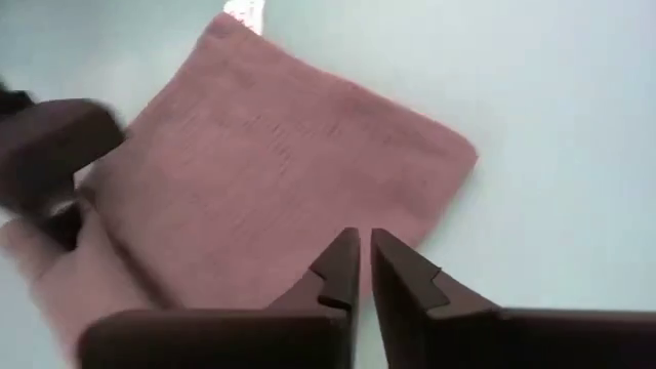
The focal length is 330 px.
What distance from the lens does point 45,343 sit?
260 millimetres

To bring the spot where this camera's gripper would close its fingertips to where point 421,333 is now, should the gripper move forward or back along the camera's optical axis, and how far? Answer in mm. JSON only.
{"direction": "back", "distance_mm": 51}

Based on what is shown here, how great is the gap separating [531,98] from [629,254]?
0.390 feet

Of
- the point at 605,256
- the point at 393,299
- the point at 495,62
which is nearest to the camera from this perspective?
the point at 393,299

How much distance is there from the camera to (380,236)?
0.319ft

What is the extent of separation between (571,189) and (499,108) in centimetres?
7.5

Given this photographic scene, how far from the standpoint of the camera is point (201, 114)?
0.26 metres

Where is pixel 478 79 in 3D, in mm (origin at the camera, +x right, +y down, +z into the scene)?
(117, -84, 260)

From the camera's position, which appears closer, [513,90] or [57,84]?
[513,90]

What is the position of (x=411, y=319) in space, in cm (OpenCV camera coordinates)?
(1.6, 2.5, 6.3)

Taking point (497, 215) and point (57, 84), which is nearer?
point (497, 215)

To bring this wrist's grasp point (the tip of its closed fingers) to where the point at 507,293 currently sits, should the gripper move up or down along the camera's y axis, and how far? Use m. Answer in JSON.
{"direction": "down", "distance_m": 0.044}

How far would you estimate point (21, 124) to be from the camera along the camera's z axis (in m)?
0.19

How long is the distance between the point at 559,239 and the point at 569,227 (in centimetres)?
1.0

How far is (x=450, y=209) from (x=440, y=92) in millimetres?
99

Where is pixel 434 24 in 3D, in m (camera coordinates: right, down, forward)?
(0.092, -0.142, 0.291)

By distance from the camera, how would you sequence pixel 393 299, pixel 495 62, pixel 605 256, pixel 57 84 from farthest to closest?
pixel 57 84 > pixel 495 62 > pixel 605 256 > pixel 393 299

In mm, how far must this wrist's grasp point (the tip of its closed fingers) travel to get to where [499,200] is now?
148

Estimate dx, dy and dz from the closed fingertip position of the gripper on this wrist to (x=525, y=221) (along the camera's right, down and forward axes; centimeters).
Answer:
(11.2, 0.4, 9.8)

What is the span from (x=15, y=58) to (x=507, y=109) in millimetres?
548

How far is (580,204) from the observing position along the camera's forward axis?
203 millimetres

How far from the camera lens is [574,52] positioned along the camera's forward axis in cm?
24.8

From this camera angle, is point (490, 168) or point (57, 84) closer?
point (490, 168)

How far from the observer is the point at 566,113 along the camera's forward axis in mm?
230

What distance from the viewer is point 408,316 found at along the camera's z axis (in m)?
0.07

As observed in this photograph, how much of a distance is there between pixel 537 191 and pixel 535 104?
6.9 centimetres

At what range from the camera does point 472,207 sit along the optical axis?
8.64 inches
